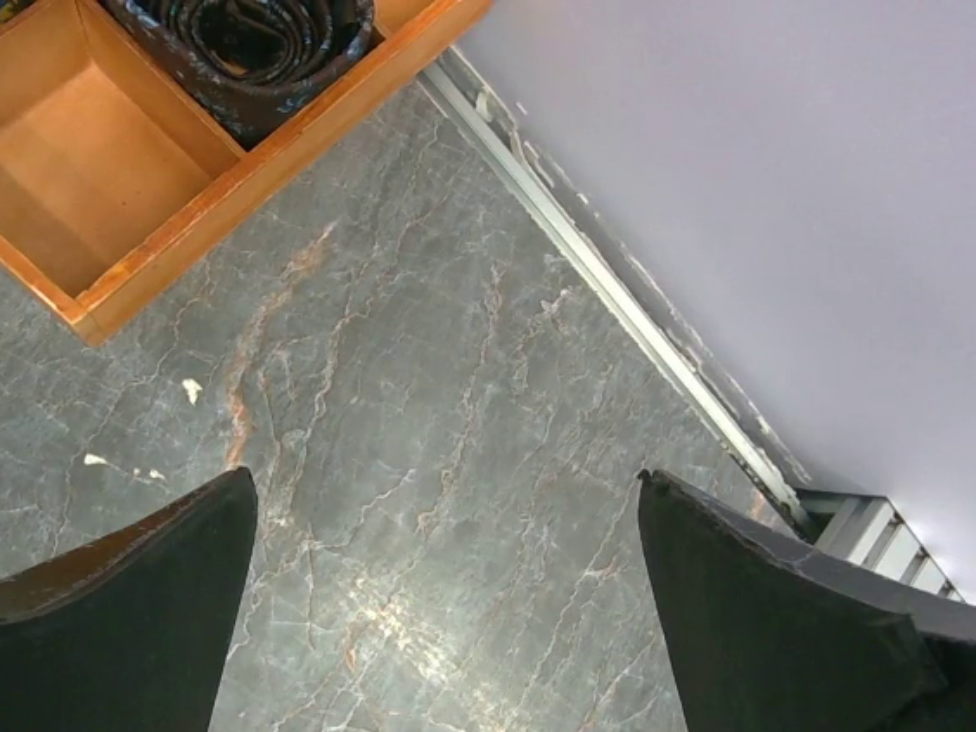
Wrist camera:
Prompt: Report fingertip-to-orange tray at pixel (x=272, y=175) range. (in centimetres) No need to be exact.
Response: 19

